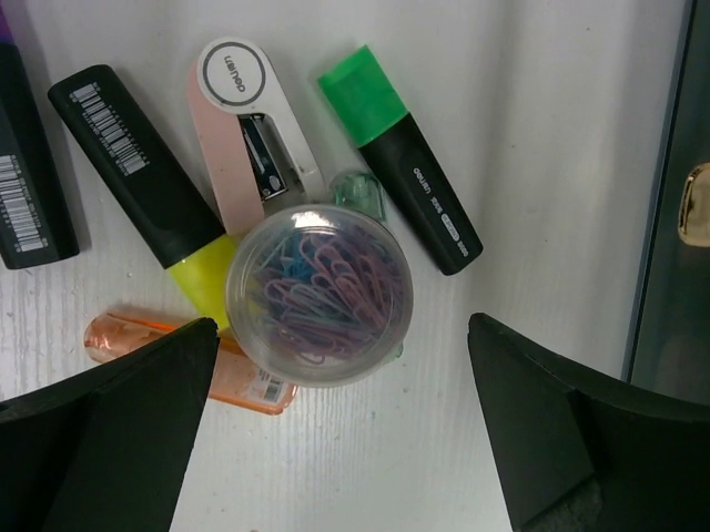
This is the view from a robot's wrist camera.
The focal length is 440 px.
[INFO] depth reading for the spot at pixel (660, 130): 0.235 m
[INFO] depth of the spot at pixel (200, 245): 0.165 m
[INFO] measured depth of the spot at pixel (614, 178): 0.232 m
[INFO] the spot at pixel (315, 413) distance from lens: 0.205 m
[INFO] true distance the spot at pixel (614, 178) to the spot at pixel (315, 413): 0.196 m
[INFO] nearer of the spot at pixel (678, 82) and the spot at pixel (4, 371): The spot at pixel (4, 371)
